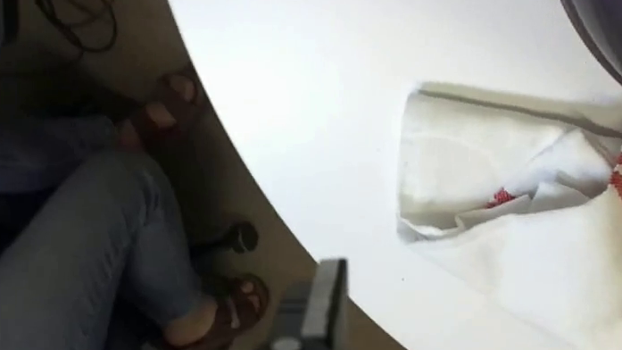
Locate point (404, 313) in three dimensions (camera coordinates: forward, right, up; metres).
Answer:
(0.486, 0.071, -0.105)

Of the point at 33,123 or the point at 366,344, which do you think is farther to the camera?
the point at 366,344

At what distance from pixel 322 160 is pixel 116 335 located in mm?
921

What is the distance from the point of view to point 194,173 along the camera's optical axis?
5.170ft

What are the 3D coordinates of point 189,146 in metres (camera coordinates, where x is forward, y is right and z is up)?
(1.558, -0.272, 0.062)

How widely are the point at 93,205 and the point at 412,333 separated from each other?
772 millimetres

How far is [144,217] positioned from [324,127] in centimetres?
85.6

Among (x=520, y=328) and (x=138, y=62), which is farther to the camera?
(x=138, y=62)

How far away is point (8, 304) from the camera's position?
96.0 centimetres

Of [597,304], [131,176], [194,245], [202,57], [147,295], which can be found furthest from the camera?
[194,245]

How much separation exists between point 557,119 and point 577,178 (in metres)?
0.039

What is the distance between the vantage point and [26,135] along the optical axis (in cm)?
118.6

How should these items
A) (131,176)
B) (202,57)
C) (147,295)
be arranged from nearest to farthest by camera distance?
(202,57) < (131,176) < (147,295)

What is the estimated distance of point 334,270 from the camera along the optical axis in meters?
0.148

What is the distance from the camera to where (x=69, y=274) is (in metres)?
1.035

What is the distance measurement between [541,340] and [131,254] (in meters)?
0.936

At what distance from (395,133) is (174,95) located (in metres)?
1.044

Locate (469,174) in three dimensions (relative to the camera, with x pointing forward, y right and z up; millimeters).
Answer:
(389, 96, 0)

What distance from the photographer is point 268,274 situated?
1694 mm

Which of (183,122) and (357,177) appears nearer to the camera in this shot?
(357,177)

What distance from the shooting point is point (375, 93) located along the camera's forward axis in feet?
1.324

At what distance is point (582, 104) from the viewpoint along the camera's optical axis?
360 millimetres

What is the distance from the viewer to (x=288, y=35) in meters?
0.404
